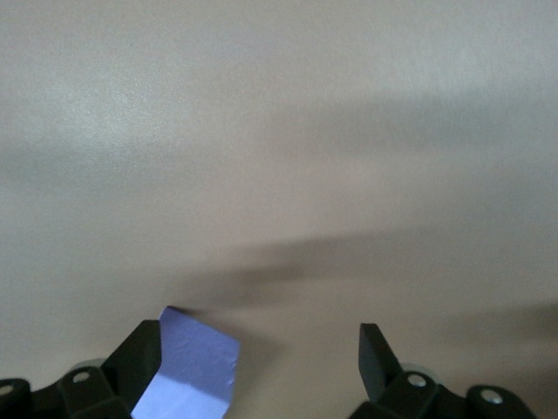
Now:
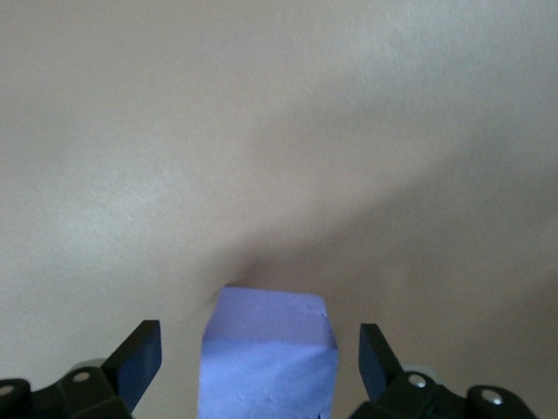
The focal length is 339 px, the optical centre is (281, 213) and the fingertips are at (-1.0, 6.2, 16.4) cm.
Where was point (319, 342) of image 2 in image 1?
[219, 393]
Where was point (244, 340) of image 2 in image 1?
[165, 375]
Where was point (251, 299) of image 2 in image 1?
[183, 329]
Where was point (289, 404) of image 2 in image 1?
out of view
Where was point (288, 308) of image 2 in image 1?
[208, 348]
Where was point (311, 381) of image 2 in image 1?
out of view
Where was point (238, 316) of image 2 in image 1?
[168, 347]
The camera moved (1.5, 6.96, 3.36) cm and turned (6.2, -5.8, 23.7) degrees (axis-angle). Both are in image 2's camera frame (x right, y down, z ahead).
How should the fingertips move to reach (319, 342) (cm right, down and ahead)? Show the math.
Match in image 1: (219, 393)
Lens distortion: small
Without the rotation = (219, 393) rotated by (-6.2, 5.8, -23.7) degrees = (340, 445)
Shift in y = 445 - 342 = 103 px
Pixels from centre = 445 - 213 = 232 px
Depth = (focal length * move down - pixels from centre * move ahead) / shift = (339 * 6.96 - 232 * 3.36) / 103 = (2359.44 - 779.52) / 103 = 1579.92 / 103 = 15.3 cm
Right of the camera = (x - centre x) * depth / focal length = (319 - 281) * 15.3 / 339 = 1.7 cm
Down from the camera = (y - centre y) * depth / focal length = (342 - 213) * 15.3 / 339 = 5.8 cm
From the fingertips = (right, down, depth) - fingertips = (1.7, 5.8, 15.3) - (-1.0, 6.2, 16.4) = (2.7, -0.4, -1.1) cm
Would the fingertips close on that exact spot? maybe
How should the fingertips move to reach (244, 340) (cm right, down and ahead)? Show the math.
Match in image 1: (165, 375)
Lens distortion: small
Without the rotation = (165, 375) rotated by (-6.2, 5.8, -23.7) degrees = (280, 446)
Shift in y = 446 - 340 = 106 px
Pixels from centre = 446 - 213 = 233 px
Depth = (focal length * move down - pixels from centre * move ahead) / shift = (339 * 6.96 - 233 * 3.36) / 106 = (2359.44 - 782.88) / 106 = 1576.56 / 106 = 14.9 cm
Right of the camera = (x - centre x) * depth / focal length = (244 - 281) * 14.9 / 339 = -1.6 cm
Down from the camera = (y - centre y) * depth / focal length = (340 - 213) * 14.9 / 339 = 5.6 cm
From the fingertips = (right, down, depth) - fingertips = (-1.6, 5.6, 14.9) - (-1.0, 6.2, 16.4) = (-0.6, -0.6, -1.5) cm
Would the fingertips close on that exact spot? yes
